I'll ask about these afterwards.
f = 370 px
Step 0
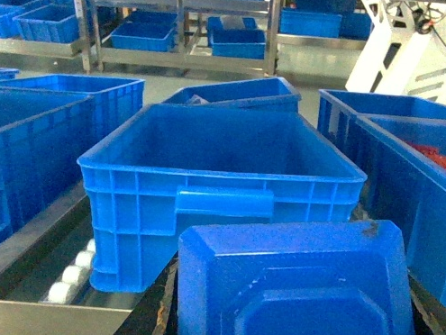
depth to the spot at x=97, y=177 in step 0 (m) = 0.392
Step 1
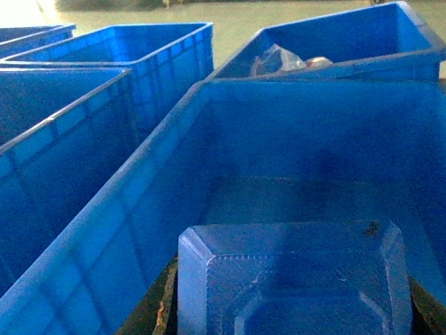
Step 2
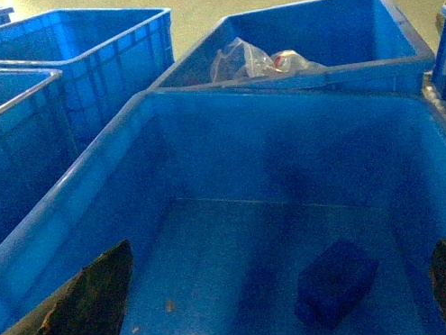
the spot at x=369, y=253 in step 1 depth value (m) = 0.065
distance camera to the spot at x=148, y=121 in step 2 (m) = 0.430
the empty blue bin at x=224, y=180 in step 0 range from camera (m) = 0.388
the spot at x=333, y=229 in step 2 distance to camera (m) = 0.435
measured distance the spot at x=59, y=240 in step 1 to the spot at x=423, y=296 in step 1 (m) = 0.229
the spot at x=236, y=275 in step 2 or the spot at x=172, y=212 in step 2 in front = spot at x=236, y=275 in step 2
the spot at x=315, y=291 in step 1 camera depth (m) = 0.063
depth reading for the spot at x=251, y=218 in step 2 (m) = 0.467
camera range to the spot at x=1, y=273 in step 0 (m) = 0.453
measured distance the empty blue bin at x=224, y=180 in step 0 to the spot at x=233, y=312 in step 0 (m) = 0.323
